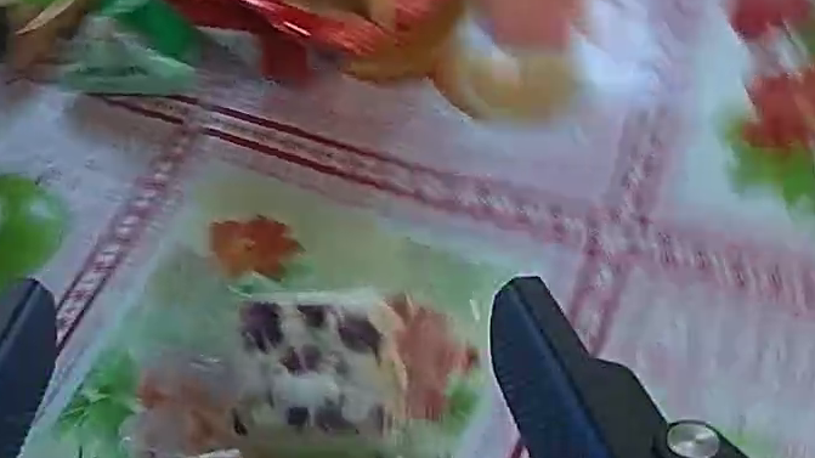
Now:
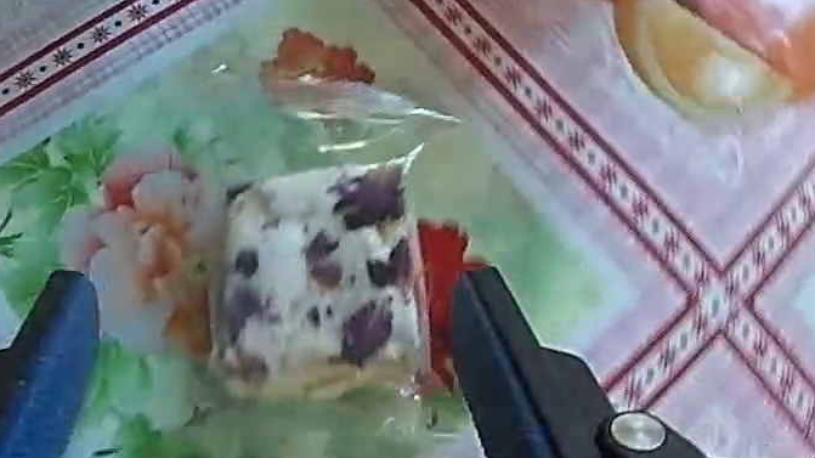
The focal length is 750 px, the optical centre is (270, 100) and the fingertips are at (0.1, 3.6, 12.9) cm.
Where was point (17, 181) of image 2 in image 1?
[75, 424]
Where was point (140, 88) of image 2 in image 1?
[129, 317]
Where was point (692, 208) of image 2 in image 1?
[563, 181]
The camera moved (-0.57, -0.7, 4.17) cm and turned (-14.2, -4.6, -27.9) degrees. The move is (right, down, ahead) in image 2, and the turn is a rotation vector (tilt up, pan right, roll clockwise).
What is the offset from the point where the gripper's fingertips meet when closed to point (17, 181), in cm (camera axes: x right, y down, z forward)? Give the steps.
Match in image 1: (75, 424)
Lens distortion: too large to triangulate
Depth by eye ≈ 13.9 cm
Right of the camera ≈ -4.9 cm
Down from the camera ≈ 1.6 cm
Offset = (right, down, depth) − fingertips = (-4.9, 1.6, 13.9) − (0.1, 3.6, 12.9) = (-5.0, -2.0, 1.0) cm
Is that point where the fingertips would close? no
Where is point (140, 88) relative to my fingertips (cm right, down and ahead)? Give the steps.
Match in image 1: (129, 317)
Lens distortion: too large to triangulate
Depth by eye ≈ 14.8 cm
Right of the camera = (x − centre x) × depth / focal length = (140 − 270) × 14.8 / 750 = -2.6 cm
Down from the camera = (y − centre y) × depth / focal length = (88 − 100) × 14.8 / 750 = -0.2 cm
Offset = (right, down, depth) − fingertips = (-2.6, -0.2, 14.8) − (0.1, 3.6, 12.9) = (-2.7, -3.8, 1.9) cm
Is that point where the fingertips would close? no
